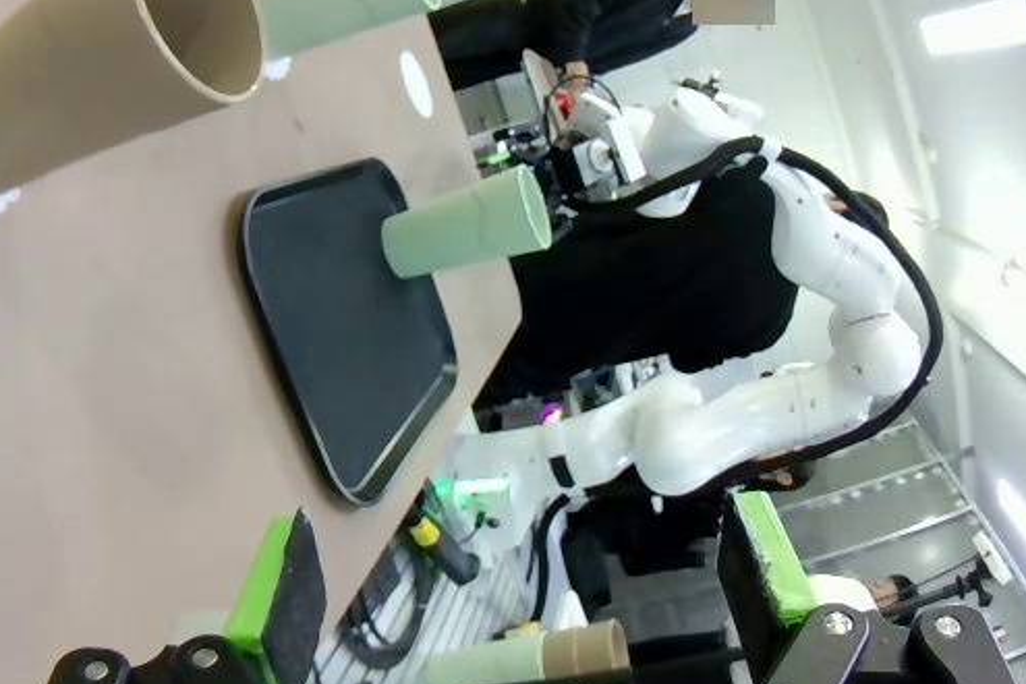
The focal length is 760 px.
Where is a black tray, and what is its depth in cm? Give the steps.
Pixel: (361, 340)
Endpoints: (303, 178), (401, 458)
Span in pixels = sqrt((401 - 303)^2 + (458 - 178)^2) = 297 px
True span ≈ 26.2 cm
Depth = focal length * true span / span in pixels = 760 * 26.2 / 297 = 67.0 cm
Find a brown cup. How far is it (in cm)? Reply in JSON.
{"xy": [139, 40], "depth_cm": 23.4}
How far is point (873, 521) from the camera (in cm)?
379.4
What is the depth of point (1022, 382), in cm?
305.1
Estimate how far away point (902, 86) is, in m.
3.665
